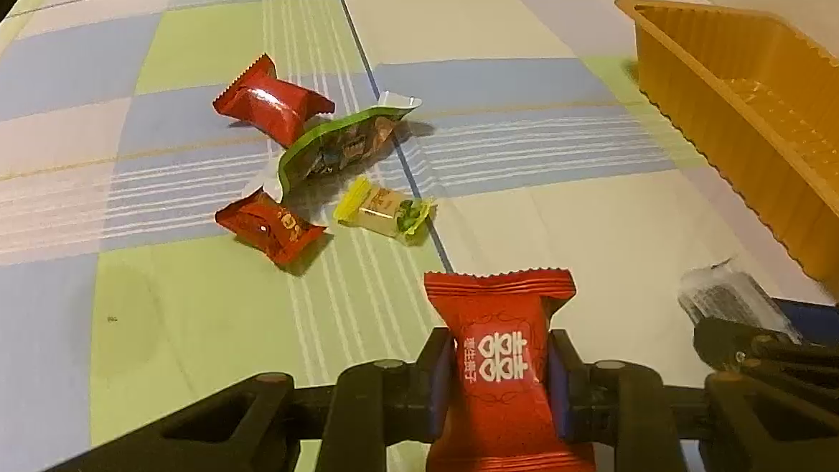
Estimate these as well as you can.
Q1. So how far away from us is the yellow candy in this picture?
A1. ~10.3 inches

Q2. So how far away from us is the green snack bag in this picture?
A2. ~10.9 inches

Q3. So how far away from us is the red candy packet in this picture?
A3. ~5.3 inches

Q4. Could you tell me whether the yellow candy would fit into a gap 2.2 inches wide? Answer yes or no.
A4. yes

